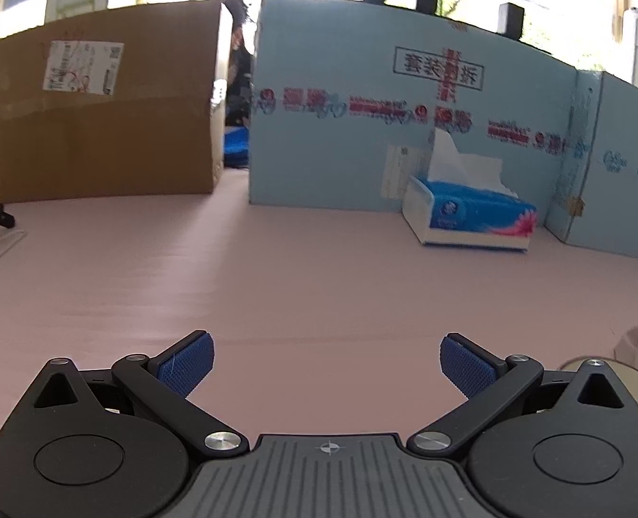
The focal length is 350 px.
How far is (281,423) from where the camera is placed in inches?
6.97

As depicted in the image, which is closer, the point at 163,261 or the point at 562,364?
the point at 562,364

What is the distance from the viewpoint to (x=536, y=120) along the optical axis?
0.420 m

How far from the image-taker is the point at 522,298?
311 millimetres

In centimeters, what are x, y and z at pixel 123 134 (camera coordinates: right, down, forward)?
(-27.2, -17.0, 41.7)

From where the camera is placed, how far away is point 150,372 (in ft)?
0.299

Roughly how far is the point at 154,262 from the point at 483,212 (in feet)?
1.167

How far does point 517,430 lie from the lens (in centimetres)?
5.8

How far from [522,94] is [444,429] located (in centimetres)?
50.7

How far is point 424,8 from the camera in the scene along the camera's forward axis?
1.390 feet

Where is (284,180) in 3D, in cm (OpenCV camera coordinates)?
(-4.5, -10.2, 45.1)

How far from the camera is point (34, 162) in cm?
40.0

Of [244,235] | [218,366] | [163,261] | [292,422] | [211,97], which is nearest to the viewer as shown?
[292,422]

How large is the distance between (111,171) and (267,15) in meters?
0.303

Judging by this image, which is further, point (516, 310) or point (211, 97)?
point (211, 97)

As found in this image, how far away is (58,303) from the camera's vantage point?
0.237 metres

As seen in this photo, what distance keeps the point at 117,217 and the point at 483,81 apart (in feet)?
1.684

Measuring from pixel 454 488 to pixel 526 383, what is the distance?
4.1 centimetres

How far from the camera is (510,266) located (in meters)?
0.371

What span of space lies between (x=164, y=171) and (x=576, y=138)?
0.608m

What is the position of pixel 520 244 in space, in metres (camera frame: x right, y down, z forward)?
(0.254, -0.018, 0.396)

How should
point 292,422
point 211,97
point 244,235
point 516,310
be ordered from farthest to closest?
point 211,97 → point 244,235 → point 516,310 → point 292,422

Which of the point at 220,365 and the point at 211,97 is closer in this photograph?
the point at 220,365
